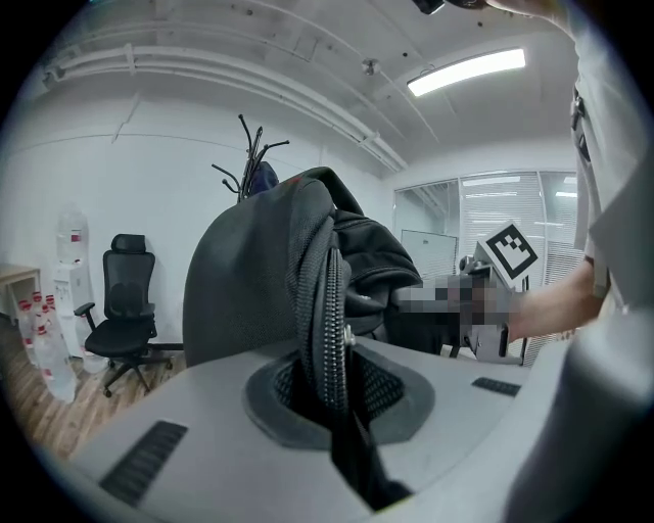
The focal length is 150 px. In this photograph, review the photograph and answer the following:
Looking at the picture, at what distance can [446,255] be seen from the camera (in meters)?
2.238

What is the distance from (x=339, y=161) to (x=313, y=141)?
1.654 feet

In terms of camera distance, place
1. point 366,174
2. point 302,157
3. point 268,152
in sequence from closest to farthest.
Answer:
point 268,152 → point 302,157 → point 366,174

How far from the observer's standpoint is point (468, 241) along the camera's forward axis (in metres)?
1.668

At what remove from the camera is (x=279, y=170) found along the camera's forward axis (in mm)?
1606

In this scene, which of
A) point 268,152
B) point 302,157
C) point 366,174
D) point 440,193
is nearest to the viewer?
point 268,152

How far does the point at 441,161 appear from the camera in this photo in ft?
5.942

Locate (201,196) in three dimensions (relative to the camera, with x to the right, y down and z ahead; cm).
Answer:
(-121.8, -60.8, 116.0)

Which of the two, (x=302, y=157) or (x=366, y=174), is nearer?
(x=302, y=157)

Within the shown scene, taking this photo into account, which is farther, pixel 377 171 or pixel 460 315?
pixel 377 171

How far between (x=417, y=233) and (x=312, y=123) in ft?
8.340

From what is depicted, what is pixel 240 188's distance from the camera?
61.6 centimetres

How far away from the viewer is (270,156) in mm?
1520

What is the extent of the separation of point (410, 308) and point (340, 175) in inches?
93.62

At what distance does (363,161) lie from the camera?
2.405 m

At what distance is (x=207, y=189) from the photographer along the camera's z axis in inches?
46.62

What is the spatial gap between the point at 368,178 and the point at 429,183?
1.034m

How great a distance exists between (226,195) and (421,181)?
8.923 feet

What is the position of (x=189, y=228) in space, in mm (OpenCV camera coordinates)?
(-1295, -297, 1122)

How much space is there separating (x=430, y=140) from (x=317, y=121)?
6.116 feet

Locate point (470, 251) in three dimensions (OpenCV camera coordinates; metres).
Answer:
(1.900, -0.114, 1.650)

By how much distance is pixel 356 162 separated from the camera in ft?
7.587

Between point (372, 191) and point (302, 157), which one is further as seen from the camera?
point (372, 191)
